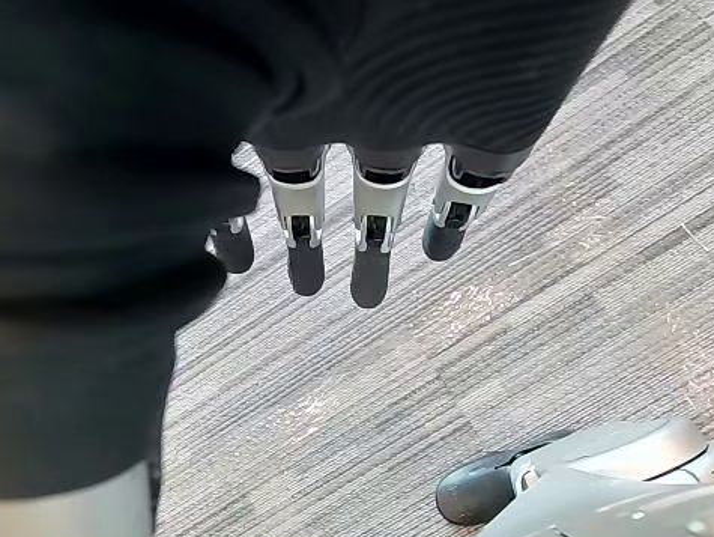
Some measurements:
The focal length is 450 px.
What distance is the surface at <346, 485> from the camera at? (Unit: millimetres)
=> 546
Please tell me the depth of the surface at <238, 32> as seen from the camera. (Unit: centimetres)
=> 4.4
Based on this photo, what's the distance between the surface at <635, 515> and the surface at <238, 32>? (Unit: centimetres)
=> 20.2
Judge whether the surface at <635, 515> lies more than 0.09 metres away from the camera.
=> Yep.
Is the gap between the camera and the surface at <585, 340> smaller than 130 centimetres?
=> Yep.
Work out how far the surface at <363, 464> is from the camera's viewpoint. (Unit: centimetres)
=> 54.8
